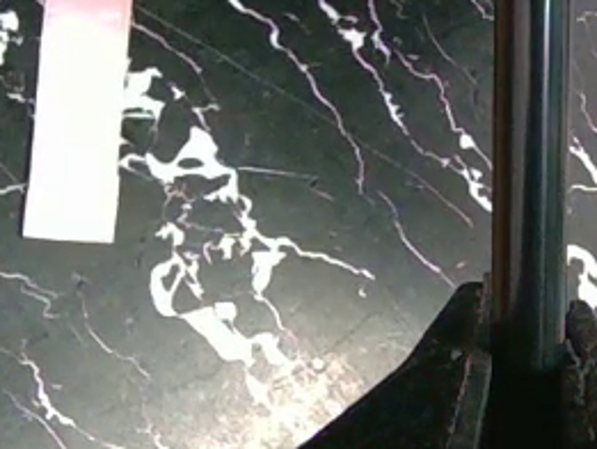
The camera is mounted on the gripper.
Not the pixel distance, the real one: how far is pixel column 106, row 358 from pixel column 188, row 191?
Just about 2.8 inches.
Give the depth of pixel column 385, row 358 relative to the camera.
That's 16.8 inches.
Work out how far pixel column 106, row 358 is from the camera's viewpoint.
That's 15.4 inches.
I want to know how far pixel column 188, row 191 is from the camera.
I'd say 16.1 inches.
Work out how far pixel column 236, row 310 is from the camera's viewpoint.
Maybe 16.1 inches.
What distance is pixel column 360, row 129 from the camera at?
It's 17.3 inches away.
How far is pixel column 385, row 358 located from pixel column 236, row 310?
That's roughly 2.6 inches.
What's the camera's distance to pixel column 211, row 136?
I'd estimate 16.4 inches.
